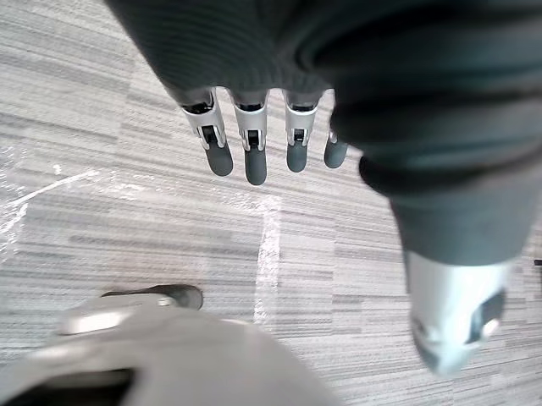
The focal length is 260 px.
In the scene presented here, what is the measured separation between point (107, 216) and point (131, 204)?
0.046 metres

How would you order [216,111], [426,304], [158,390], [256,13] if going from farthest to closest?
[158,390] > [216,111] > [426,304] > [256,13]

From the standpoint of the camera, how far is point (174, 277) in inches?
20.18

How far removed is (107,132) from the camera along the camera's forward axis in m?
0.485

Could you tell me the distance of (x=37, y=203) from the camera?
43.8cm

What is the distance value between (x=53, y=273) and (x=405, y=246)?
56.9 cm

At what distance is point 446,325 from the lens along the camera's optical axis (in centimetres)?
7.8

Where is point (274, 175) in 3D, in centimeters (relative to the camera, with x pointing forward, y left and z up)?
(62.9, 1.0, 8.5)

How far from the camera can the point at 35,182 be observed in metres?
0.435

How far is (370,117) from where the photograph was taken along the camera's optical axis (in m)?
0.056

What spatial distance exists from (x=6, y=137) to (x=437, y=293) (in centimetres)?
62.7

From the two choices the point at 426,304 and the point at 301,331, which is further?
the point at 301,331

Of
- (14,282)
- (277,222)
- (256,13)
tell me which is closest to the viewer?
(256,13)

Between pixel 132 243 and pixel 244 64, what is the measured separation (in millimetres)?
506

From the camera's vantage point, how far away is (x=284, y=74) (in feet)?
0.248

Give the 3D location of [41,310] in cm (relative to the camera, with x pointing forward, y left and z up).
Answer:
(42.9, 39.9, -17.1)

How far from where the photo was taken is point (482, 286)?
6.7 centimetres

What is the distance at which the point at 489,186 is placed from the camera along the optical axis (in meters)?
0.052

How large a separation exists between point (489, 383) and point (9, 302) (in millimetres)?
1361

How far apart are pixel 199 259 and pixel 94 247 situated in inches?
7.31

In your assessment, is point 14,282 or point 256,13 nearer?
point 256,13

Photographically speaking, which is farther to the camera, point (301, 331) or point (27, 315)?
point (301, 331)

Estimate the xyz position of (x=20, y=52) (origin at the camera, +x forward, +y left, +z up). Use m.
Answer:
(0.440, 0.453, 0.277)
